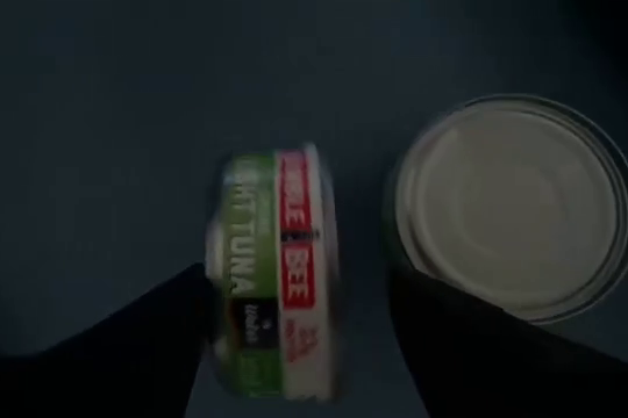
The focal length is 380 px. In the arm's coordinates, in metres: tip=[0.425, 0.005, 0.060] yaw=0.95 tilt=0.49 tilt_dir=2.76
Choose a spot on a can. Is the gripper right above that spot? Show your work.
Can: pixel (272, 238)
Spot straight below the gripper: (300, 275)
Error right in the image ≈ -0.006 m
Error up in the image ≈ 0.010 m
Image right, in the arm's axes = (cos(yaw), sin(yaw)) = (cos(0.95), sin(0.95)) = (0.582, 0.813)
Image up, in the arm's axes = (-sin(yaw), cos(yaw)) = (-0.813, 0.582)
Move = error right * image right + error up * image up = -0.006 * (0.582, 0.813) + 0.010 * (-0.813, 0.582) = (-0.012, 0.001) m
Target = tip + move = (0.425, 0.005) + (-0.012, 0.001) = (0.413, 0.006) m
Distance to move = sqrt((-0.012)^2 + 0.001^2) = 0.012 m
Lined up (within 0.02 m)? 0.012 < 0.02, so yes
